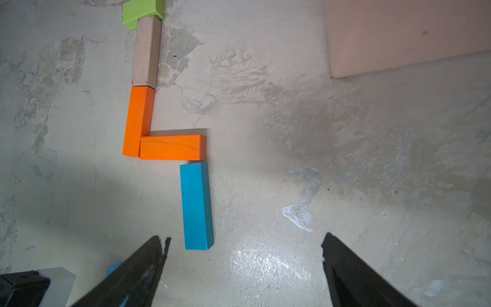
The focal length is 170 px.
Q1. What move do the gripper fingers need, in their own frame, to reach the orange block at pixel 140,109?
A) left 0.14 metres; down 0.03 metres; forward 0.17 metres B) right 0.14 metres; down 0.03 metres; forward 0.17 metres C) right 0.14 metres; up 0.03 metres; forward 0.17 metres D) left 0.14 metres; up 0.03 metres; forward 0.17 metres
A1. D) left 0.14 metres; up 0.03 metres; forward 0.17 metres

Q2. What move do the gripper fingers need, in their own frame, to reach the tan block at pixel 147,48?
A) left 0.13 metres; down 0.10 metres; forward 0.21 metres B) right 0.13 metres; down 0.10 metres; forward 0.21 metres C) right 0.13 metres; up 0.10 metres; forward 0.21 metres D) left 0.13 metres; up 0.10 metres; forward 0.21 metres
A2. D) left 0.13 metres; up 0.10 metres; forward 0.21 metres

